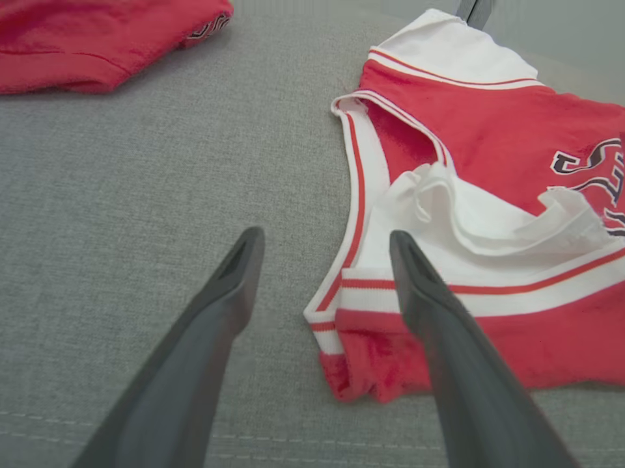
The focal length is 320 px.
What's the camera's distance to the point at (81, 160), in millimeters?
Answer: 162 millimeters
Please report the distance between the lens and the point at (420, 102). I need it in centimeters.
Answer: 22.3 centimeters
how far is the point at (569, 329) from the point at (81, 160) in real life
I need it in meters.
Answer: 0.255 meters
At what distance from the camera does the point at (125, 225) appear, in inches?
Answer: 5.8 inches
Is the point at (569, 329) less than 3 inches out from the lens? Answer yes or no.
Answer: no
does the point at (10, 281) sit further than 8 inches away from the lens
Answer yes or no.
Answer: no
